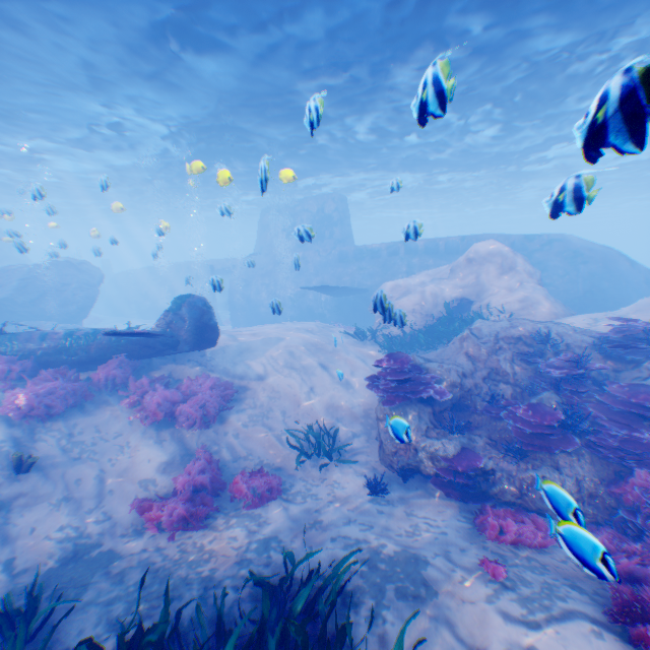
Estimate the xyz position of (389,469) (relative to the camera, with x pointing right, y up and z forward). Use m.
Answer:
(1.66, -3.72, 8.36)

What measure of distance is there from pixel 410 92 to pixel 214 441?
1656 centimetres

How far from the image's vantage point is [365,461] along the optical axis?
873 centimetres

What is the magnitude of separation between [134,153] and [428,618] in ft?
87.9

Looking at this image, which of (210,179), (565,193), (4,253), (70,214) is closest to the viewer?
(565,193)

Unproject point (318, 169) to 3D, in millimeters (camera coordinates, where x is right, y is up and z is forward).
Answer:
(-534, 12599, 26266)

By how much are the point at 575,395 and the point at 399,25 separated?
40.5ft

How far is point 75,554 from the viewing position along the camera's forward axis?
590 centimetres

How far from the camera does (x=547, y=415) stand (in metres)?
6.65

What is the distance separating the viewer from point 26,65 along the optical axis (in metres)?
12.0

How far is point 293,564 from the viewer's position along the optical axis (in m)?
4.91

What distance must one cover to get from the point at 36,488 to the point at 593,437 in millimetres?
11588

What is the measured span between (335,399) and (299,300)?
1596cm

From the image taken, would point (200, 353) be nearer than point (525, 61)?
Yes

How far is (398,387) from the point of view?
8.13m

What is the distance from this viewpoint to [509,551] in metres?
5.27

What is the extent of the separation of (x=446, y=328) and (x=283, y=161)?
60.7 feet

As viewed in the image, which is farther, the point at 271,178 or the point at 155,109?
the point at 271,178

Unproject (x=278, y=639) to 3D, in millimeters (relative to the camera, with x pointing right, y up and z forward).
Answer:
(-518, -3521, 3641)

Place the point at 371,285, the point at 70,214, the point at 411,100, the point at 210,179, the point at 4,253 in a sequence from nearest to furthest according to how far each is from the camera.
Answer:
the point at 411,100 < the point at 371,285 < the point at 210,179 < the point at 4,253 < the point at 70,214

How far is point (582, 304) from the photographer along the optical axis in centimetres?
1842

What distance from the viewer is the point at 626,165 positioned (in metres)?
28.1

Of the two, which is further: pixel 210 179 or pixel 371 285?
pixel 210 179
